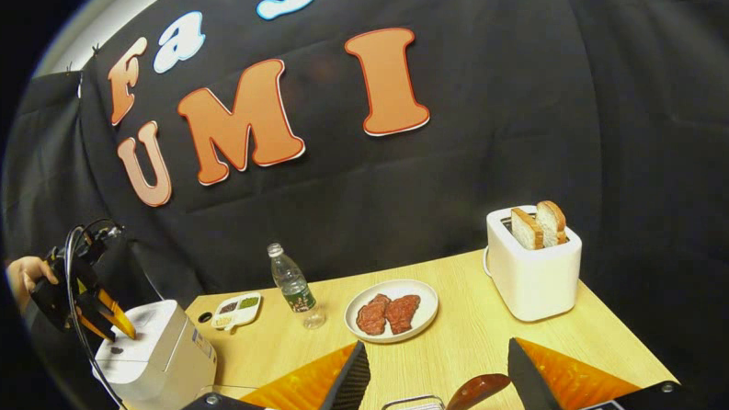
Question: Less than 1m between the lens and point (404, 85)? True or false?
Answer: True

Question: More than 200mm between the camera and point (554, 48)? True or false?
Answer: True

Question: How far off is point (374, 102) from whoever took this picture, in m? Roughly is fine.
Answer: 0.65m

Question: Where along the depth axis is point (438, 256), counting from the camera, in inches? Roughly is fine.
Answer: 30in

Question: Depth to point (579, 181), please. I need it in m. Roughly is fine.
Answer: 0.65m

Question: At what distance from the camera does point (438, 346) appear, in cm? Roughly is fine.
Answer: 43cm

